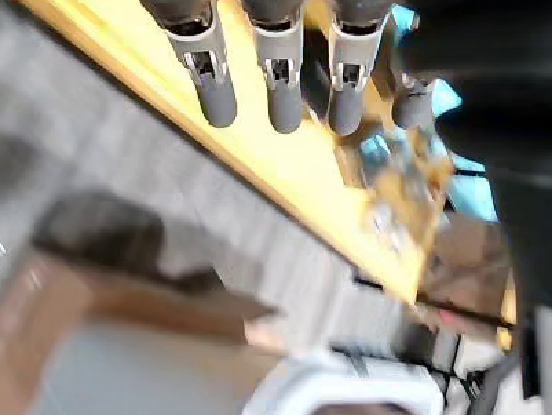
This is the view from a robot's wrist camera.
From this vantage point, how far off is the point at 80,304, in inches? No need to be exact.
The camera is 19 in from the point at 80,304.
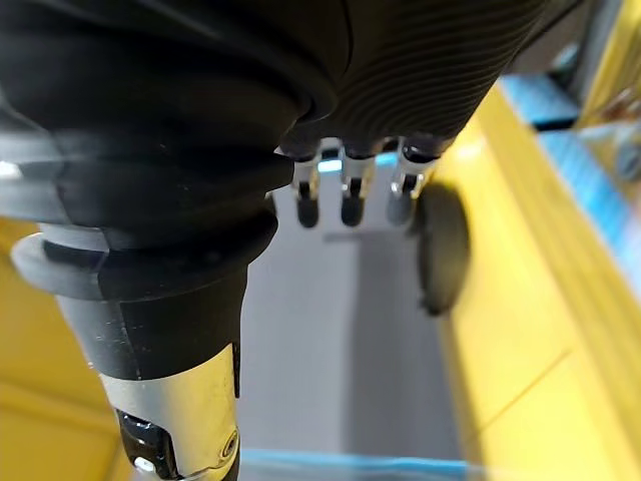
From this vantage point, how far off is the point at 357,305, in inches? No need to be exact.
The camera is 30 in from the point at 357,305.
